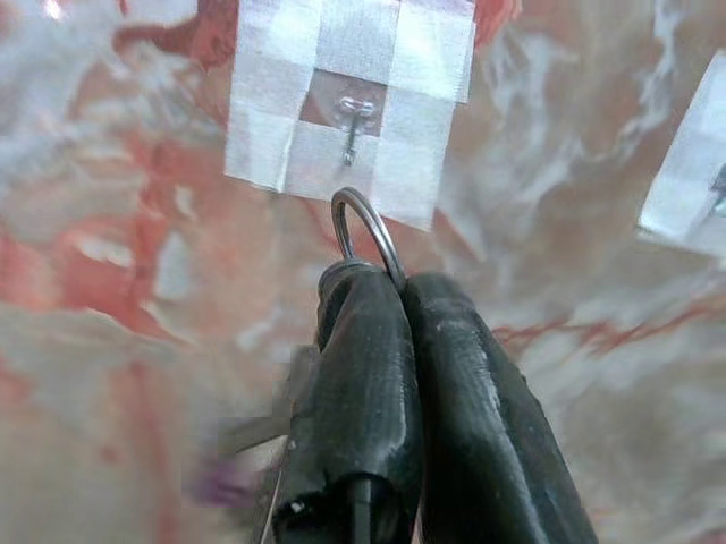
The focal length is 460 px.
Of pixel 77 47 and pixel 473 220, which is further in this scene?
pixel 473 220

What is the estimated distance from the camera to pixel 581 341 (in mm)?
269

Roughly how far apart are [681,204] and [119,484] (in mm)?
343

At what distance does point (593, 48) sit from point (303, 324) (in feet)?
0.64

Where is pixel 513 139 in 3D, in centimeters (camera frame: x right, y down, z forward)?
(7.5, -6.3, 22.4)

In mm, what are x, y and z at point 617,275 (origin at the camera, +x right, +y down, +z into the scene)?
(145, 4, 258)

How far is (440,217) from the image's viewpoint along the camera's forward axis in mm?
230

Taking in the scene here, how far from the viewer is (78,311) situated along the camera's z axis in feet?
0.71

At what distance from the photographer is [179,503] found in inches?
10.23

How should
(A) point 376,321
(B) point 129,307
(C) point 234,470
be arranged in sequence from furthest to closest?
1. (C) point 234,470
2. (B) point 129,307
3. (A) point 376,321

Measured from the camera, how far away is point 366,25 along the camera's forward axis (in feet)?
0.65

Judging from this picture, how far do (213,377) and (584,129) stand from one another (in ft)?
0.74

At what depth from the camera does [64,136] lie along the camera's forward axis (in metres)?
0.19

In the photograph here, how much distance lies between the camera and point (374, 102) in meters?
0.21

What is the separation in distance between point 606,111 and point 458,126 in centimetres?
7.7

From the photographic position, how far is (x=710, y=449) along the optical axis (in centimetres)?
31.8

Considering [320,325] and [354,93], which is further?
[354,93]

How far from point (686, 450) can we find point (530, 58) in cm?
28.6

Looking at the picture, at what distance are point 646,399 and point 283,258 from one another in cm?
24.8

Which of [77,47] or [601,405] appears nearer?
[77,47]

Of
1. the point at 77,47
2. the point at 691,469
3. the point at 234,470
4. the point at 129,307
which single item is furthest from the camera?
the point at 691,469

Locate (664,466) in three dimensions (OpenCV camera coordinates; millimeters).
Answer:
(210, 137, 317)

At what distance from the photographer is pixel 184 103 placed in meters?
0.20
